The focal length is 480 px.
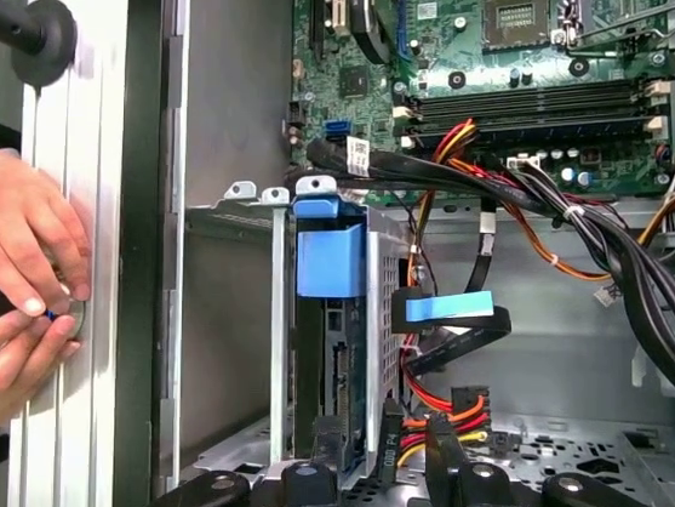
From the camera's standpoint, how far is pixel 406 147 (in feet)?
0.998

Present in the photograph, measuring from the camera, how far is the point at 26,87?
1.527ft

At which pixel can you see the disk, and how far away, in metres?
(330, 265), 0.189 metres

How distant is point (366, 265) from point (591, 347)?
185 millimetres

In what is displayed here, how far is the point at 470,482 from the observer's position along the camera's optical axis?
0.350 feet

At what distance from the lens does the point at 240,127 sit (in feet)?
0.947

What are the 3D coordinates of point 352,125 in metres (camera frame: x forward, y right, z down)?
(0.335, 0.010, -0.089)

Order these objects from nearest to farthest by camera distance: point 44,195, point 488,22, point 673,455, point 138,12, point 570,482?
point 570,482 → point 138,12 → point 673,455 → point 488,22 → point 44,195

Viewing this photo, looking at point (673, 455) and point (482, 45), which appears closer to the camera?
point (673, 455)

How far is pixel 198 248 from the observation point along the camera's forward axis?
251mm

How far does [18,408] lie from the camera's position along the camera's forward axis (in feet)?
1.306

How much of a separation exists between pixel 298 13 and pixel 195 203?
0.621 ft

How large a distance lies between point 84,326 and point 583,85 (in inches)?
17.10

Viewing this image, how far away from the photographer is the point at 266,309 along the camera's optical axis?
1.053 feet

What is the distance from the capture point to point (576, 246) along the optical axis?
11.80 inches

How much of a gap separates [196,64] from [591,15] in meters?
0.237

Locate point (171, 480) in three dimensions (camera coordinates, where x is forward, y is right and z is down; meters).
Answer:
(0.197, -0.067, 0.092)

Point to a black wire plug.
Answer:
(389, 438)

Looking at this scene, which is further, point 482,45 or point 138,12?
point 482,45
